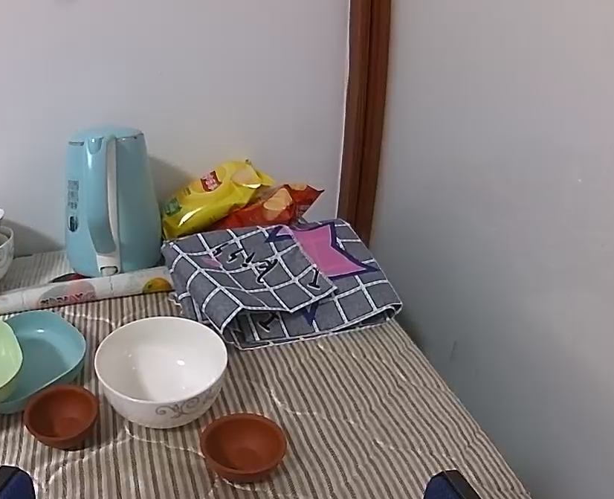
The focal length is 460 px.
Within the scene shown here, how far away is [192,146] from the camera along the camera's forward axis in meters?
0.737

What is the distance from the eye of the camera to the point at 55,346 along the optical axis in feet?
1.492

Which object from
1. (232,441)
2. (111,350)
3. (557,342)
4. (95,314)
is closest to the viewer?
(232,441)

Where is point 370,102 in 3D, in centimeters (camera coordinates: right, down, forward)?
(11.7, -26.1, 78.0)

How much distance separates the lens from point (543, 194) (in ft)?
1.571

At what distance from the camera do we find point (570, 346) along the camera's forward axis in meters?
0.445

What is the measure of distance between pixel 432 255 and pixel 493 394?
0.756ft

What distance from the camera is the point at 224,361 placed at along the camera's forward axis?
39.7cm

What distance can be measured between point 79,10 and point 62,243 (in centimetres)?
39.7

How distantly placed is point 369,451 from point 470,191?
1.245ft

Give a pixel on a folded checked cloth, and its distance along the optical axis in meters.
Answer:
(281, 284), 0.574 meters

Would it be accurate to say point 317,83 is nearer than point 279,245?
No

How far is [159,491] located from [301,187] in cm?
48.7

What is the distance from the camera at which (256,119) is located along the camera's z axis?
764 mm

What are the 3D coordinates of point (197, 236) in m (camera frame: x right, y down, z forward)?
(-0.144, -0.018, 0.595)

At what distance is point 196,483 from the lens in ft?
1.092

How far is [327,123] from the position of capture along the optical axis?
81.7 cm

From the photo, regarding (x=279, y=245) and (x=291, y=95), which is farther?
(x=291, y=95)
